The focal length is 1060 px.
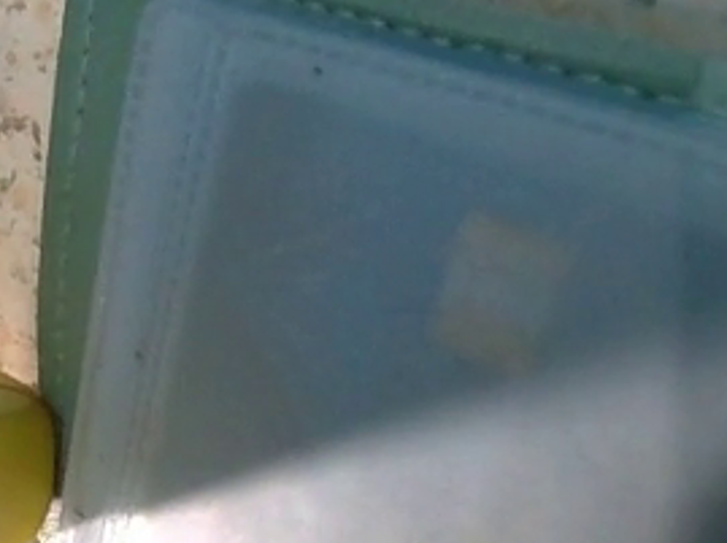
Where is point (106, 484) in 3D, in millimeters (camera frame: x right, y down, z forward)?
(-27, 22, 107)

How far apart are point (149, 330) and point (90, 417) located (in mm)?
14

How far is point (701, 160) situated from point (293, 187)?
32mm

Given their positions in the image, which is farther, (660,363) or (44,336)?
(44,336)

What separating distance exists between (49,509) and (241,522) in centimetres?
3.1

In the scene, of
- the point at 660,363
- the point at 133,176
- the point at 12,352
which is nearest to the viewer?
the point at 660,363

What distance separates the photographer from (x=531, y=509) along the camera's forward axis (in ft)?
0.274

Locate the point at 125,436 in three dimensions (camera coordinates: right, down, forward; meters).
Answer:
(-0.024, 0.017, 0.104)

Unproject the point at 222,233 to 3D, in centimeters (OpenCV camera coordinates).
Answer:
(-1.3, -0.3, 9.4)

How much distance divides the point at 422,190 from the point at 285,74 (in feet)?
0.050

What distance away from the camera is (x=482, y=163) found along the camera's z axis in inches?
3.21

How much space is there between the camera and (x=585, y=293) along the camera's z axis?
0.260ft

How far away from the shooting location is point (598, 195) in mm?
78

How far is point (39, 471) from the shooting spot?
0.368ft

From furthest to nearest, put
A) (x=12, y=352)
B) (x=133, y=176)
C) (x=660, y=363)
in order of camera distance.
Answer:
(x=12, y=352)
(x=133, y=176)
(x=660, y=363)

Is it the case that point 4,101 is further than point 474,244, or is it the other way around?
point 4,101

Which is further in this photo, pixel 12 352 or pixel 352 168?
pixel 12 352

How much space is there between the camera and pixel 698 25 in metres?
0.083

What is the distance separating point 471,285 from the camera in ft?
0.273

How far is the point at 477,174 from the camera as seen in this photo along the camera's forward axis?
0.082 m

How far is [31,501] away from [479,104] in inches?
2.59

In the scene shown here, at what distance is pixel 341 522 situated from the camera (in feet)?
0.302

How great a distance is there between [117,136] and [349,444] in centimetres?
3.8
